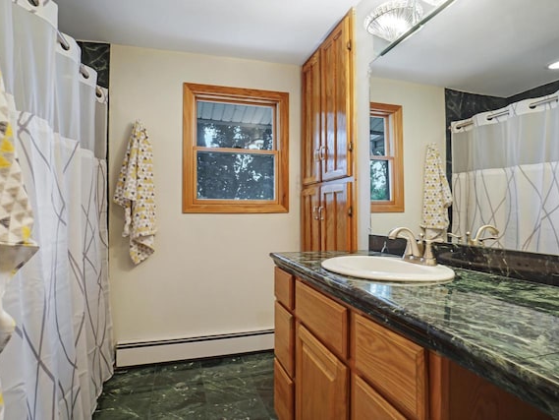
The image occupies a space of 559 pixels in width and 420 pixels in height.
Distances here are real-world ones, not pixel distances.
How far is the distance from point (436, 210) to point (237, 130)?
5.77ft

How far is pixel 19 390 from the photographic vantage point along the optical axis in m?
1.06

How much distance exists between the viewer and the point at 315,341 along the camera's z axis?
1.18 m

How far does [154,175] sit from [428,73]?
1.90 meters

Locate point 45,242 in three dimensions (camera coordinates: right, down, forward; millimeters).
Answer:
(-954, 132, 1288)

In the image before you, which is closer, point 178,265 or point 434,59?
point 434,59

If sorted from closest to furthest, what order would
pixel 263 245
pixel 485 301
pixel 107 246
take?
pixel 485 301
pixel 107 246
pixel 263 245

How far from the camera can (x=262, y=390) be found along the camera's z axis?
196cm

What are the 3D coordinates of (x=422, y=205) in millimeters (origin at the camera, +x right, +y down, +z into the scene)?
(675, -23, 1490)

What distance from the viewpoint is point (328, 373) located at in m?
1.06

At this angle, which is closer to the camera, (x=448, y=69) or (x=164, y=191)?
(x=448, y=69)

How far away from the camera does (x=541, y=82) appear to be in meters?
1.00

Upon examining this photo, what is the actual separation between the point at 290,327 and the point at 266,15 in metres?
1.82

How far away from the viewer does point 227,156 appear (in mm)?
2603

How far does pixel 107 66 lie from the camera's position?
2.30 m

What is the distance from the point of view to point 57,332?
138 centimetres

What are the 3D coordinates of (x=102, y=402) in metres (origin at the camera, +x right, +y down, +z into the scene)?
(-1.03, 1.13, 1.85)

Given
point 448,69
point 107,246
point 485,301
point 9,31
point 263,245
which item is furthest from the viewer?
point 263,245

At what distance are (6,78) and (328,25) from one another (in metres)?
1.77

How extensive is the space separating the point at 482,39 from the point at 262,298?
2.15 meters

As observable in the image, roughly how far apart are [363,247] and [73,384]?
165cm

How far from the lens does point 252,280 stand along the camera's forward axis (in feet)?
8.44
